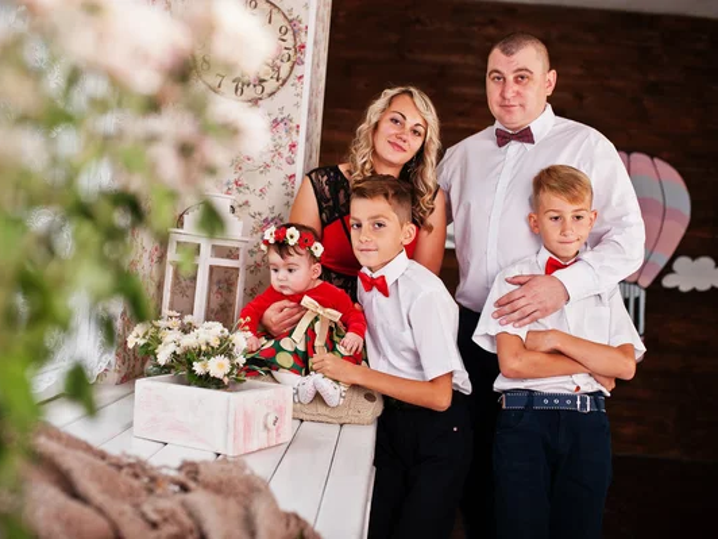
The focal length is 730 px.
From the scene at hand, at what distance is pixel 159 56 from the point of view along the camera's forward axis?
43 centimetres

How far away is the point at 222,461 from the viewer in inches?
40.8

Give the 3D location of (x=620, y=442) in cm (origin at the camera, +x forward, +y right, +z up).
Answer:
(553, 198, -131)

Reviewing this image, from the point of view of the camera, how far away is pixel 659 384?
553 centimetres

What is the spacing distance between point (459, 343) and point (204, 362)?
997mm

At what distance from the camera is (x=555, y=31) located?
564cm

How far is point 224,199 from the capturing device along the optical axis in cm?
222

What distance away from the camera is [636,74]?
18.5 feet

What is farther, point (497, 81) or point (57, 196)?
point (497, 81)

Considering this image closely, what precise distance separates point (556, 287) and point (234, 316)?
37.7 inches

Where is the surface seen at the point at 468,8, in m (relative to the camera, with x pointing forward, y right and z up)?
(5.65, 0.85, 2.01)

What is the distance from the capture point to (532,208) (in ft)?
7.35

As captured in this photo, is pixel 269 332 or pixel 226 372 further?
pixel 269 332

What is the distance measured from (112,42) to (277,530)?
636 millimetres

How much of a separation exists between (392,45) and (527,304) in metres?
4.11

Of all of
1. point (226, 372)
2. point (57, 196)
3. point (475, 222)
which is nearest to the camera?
point (57, 196)

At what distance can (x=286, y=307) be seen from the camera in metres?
2.05

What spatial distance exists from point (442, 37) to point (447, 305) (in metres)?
4.13

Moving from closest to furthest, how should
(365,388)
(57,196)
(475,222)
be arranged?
(57,196)
(365,388)
(475,222)

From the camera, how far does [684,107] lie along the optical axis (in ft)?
18.5

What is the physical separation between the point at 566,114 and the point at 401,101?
3.67 metres

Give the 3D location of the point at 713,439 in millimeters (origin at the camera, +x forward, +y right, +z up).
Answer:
(5514, 2682, -1287)

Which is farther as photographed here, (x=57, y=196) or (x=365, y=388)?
(x=365, y=388)
